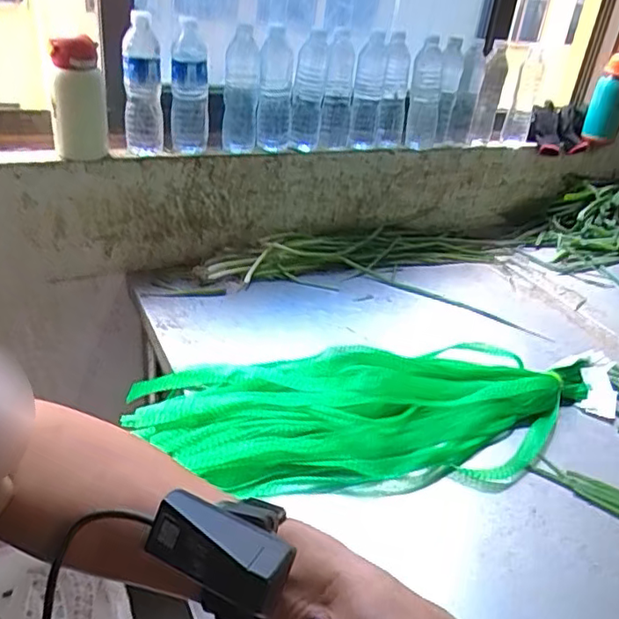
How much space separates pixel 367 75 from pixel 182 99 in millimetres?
467

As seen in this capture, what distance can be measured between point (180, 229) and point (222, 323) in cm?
25.3

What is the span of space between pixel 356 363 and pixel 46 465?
0.56 meters

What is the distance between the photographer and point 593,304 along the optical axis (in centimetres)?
124.8

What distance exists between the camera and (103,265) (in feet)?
3.73

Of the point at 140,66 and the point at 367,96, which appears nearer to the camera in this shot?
the point at 140,66

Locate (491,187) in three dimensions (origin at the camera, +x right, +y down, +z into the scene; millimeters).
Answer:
(465, -312, 1522)

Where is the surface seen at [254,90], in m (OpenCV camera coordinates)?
(-0.112, -0.448, 1.212)

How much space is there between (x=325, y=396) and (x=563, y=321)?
2.026 ft

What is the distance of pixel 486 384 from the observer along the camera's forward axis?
877mm

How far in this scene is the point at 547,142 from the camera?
1509 millimetres

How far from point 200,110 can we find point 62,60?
0.25 metres

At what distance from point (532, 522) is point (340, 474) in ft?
0.77

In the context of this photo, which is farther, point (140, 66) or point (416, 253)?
point (416, 253)

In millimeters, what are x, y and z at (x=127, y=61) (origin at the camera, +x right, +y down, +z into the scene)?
(-313, -427, 1020)

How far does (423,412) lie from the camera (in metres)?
0.81

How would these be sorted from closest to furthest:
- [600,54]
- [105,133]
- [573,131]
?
[105,133] < [600,54] < [573,131]

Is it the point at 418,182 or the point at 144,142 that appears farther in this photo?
the point at 418,182

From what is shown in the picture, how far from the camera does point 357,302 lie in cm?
115.9

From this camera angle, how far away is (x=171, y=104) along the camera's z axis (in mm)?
1109

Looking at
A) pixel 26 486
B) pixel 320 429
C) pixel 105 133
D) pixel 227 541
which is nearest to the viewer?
pixel 227 541

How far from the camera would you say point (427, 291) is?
4.028 feet

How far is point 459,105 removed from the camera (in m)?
1.48
